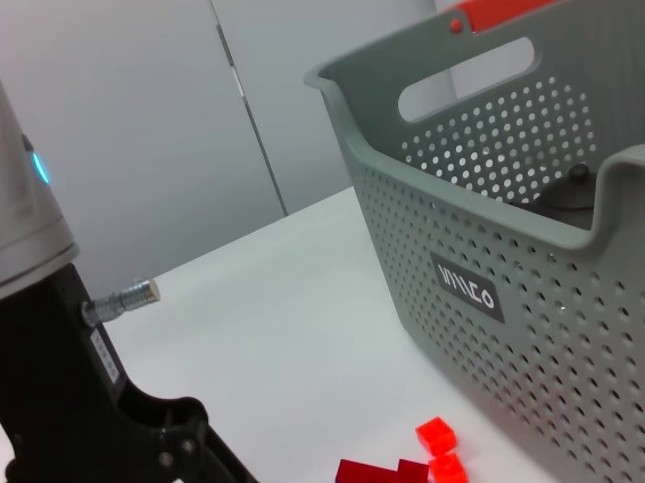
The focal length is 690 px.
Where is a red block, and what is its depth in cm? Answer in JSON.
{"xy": [436, 435], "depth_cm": 37.7}
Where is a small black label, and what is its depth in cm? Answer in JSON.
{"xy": [474, 290], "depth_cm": 31.7}
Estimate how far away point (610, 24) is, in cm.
47.5
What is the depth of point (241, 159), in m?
0.808
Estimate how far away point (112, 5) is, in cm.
71.6
